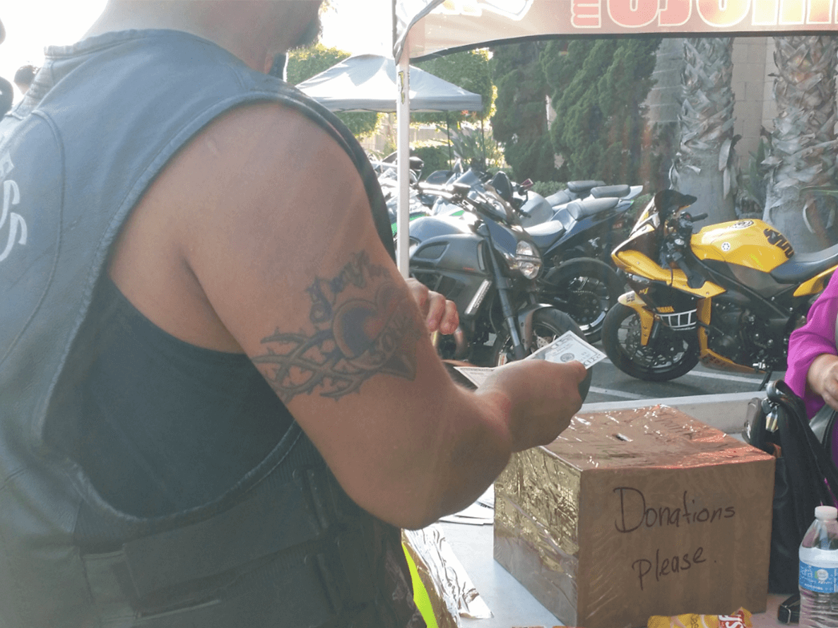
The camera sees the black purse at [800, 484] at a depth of 1.69 m.
